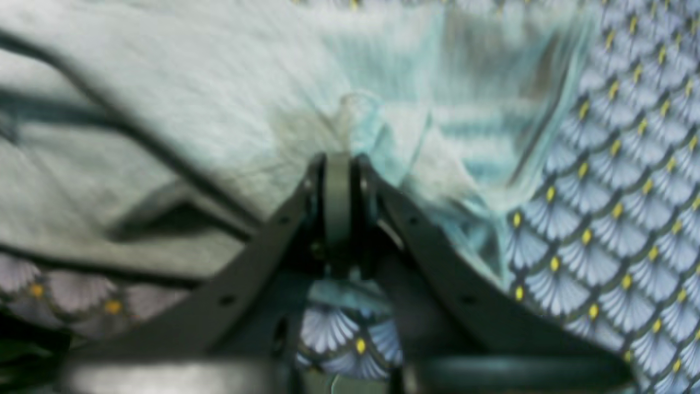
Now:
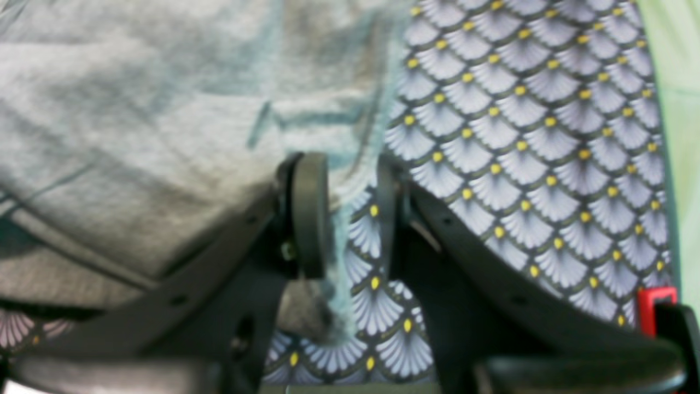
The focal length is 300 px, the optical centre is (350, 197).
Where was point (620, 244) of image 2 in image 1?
out of view
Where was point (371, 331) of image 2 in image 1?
hidden
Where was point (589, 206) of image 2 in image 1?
out of view
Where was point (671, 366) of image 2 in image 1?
on the gripper
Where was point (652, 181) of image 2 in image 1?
out of view
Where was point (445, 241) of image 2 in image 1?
on the gripper
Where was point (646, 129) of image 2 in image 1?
out of view
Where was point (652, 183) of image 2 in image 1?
out of view
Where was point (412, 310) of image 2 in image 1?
hidden
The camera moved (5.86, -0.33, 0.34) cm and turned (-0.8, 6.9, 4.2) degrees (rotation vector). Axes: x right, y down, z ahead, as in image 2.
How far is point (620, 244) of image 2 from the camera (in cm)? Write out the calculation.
In image 1: out of view, so can't triangulate
Depth by eye ≈ 19.2 cm
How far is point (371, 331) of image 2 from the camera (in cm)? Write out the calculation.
In image 1: hidden, so can't triangulate
Depth by eye ≈ 15.6 cm
